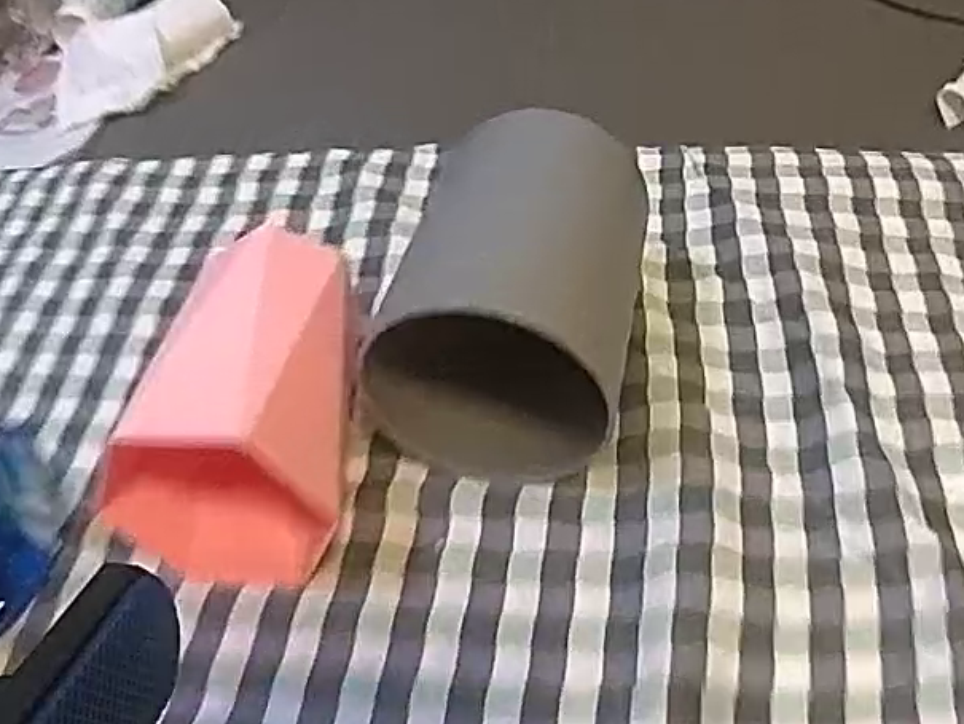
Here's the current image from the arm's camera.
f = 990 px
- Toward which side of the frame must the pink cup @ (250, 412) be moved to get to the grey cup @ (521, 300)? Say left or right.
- right
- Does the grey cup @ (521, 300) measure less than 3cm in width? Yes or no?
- no
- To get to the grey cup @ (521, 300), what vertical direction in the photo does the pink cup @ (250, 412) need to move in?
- up
